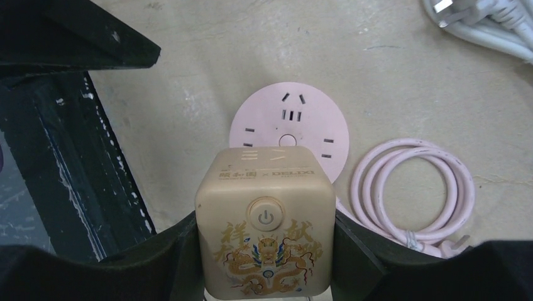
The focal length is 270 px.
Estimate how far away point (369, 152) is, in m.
0.25
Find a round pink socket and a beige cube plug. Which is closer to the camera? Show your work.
Round pink socket: at (289, 116), depth ≈ 22.6 cm
Beige cube plug: at (265, 195), depth ≈ 10.2 cm
Compare the depths: 10.2 < 22.6
Closer: beige cube plug
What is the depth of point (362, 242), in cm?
8.5
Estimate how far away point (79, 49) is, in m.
0.13
